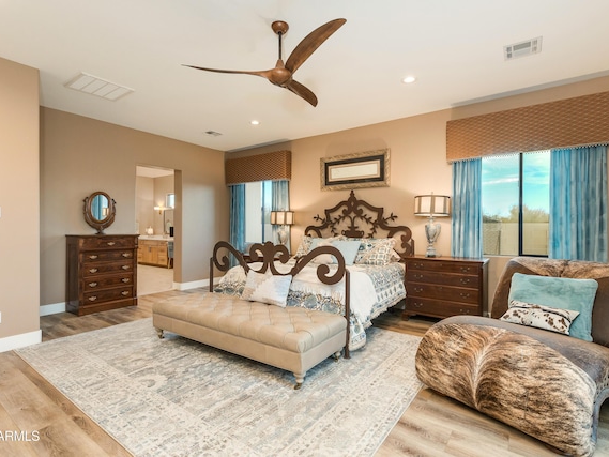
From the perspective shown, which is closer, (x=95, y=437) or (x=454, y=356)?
(x=95, y=437)

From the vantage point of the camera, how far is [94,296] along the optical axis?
4.71 meters

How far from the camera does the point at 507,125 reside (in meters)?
4.07

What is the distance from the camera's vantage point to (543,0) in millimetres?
2391

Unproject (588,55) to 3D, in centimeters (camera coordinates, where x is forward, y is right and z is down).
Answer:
(316, 286, -175)

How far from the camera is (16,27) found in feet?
9.10

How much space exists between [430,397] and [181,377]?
206 centimetres

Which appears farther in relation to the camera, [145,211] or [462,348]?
[145,211]

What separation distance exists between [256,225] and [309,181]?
70.5 inches

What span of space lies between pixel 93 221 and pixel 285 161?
3463 millimetres

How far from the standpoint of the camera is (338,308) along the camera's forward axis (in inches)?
127

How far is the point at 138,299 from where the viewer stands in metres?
5.60

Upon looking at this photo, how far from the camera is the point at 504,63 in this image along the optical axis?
3319 millimetres

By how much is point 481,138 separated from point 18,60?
5.53 metres

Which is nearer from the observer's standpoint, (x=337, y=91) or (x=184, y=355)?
(x=184, y=355)

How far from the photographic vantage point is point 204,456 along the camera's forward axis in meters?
1.78

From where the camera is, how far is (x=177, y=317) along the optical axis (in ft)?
11.0

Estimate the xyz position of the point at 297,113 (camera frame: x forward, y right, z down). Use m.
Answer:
(4.82, -0.11, -1.76)

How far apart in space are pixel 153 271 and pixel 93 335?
5.52 m

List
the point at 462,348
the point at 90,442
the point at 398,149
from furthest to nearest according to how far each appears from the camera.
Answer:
the point at 398,149 > the point at 462,348 > the point at 90,442

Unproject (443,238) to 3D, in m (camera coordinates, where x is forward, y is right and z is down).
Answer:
(4.68, 2.08, 0.14)

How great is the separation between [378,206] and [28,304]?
482cm

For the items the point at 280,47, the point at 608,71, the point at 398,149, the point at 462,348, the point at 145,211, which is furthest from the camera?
the point at 145,211
